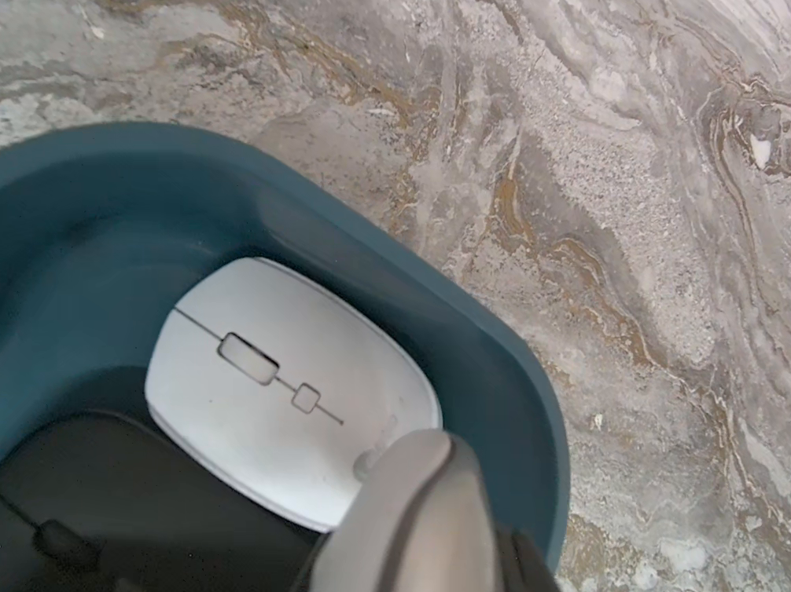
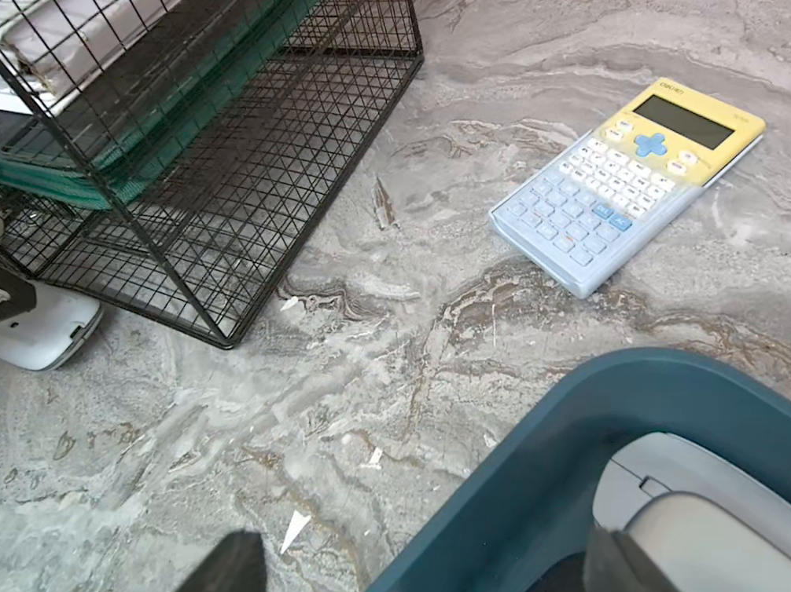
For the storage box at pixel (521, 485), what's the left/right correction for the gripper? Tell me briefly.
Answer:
Maybe 35 mm to the right.
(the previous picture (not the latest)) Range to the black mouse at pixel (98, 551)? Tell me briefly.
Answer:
Depth: 134 mm.
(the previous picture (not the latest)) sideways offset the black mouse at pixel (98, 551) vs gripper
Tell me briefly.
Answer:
Best guess: 85 mm to the left.
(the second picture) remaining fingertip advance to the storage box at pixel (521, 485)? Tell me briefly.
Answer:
Approximately 88 mm.
